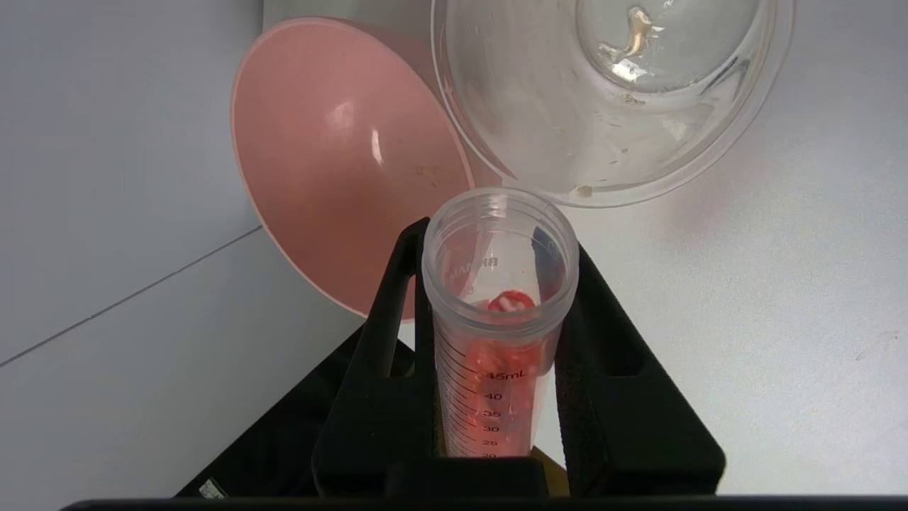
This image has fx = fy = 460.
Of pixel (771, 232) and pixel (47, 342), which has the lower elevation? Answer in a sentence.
It's pixel (771, 232).
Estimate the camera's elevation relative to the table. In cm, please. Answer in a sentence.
The camera is at 22.1 centimetres.
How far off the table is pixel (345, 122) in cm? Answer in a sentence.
It's 2.3 centimetres up.
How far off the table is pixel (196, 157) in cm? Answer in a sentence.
Its height is 4.9 centimetres.
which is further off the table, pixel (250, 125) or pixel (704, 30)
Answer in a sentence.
It's pixel (250, 125).
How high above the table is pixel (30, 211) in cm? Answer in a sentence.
It's 14.8 centimetres up.
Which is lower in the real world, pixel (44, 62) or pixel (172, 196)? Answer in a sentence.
It's pixel (172, 196).
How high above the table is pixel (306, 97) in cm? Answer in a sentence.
It's 4.3 centimetres up.
